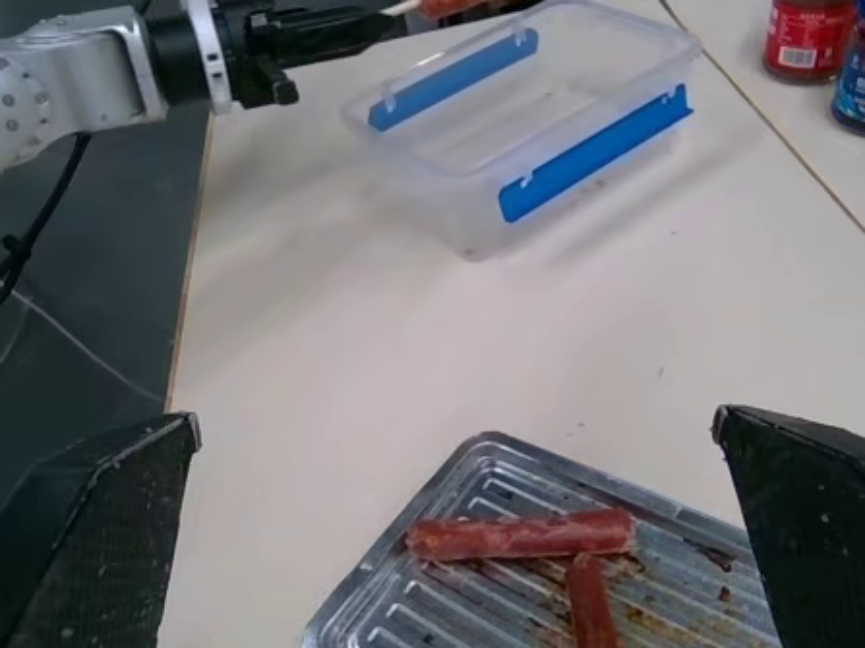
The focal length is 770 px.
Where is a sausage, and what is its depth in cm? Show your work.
Location: (595, 530)
Edges: (407, 542), (633, 529)
Apparent span = sqrt((633 - 407)^2 + (542 - 529)^2) = 226 px
Real span: about 8.9 cm
Depth = focal length * real span / apparent span = 770 * 8.9 / 226 = 30.3 cm
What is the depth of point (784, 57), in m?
0.525
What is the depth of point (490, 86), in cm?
55.6
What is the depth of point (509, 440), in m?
0.348
